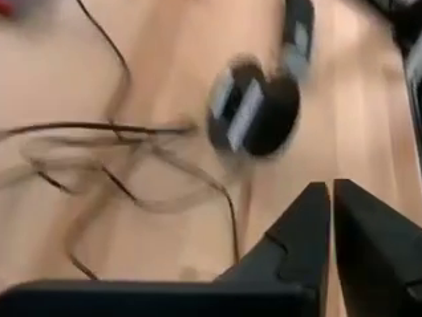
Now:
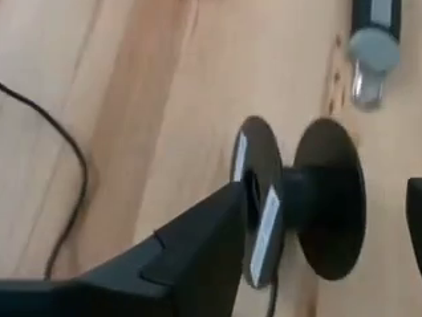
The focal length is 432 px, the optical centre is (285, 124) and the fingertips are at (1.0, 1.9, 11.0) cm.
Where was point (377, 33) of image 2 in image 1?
[297, 55]
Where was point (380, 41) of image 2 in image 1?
[298, 60]
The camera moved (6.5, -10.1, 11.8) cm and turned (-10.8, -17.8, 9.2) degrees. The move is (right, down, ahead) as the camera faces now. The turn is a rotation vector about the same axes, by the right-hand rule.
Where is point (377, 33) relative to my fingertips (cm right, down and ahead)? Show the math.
Same point in image 1: (297, 55)
Lens distortion: small
With the camera's turn undone = (297, 55) rotated by (10.8, 17.8, -9.2) degrees = (421, -52)
Parallax in y = -52 − 33 = -85 px
Pixels from centre = -52 − 124 = -176 px
Depth = (focal length × move down − pixels from centre × move ahead) / parallax = (432 × (-10.1) − (-176) × 11.8) / (-85) = (-4363.2 − (-2076.8)) / (-85) = -2286.4 / (-85) = 26.9 cm
Right of the camera = (x − centre x) × depth / focal length = (377 − 285) × 26.9 / 432 = 5.7 cm
Down from the camera = (y − centre y) × depth / focal length = (33 − 124) × 26.9 / 432 = -5.7 cm
From the fingertips = (right, down, depth) − fingertips = (5.7, -5.7, 26.9) − (1.0, 1.9, 11.0) = (4.7, -7.6, 15.9) cm
Between the fingers? no
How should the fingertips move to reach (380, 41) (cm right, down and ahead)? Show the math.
Same point in image 1: (298, 60)
Lens distortion: small
With the camera's turn undone = (298, 60) rotated by (10.8, 17.8, -9.2) degrees = (423, -46)
Parallax in y = -46 − 41 = -87 px
Pixels from centre = -46 − 124 = -170 px
Depth = (focal length × move down − pixels from centre × move ahead) / parallax = (432 × (-10.1) − (-170) × 11.8) / (-87) = (-4363.2 − (-2006)) / (-87) = -2357.2 / (-87) = 27.1 cm
Right of the camera = (x − centre x) × depth / focal length = (380 − 285) × 27.1 / 432 = 6.0 cm
Down from the camera = (y − centre y) × depth / focal length = (41 − 124) × 27.1 / 432 = -5.2 cm
From the fingertips = (right, down, depth) − fingertips = (6.0, -5.2, 27.1) − (1.0, 1.9, 11.0) = (5.0, -7.1, 16.1) cm
Between the fingers? no
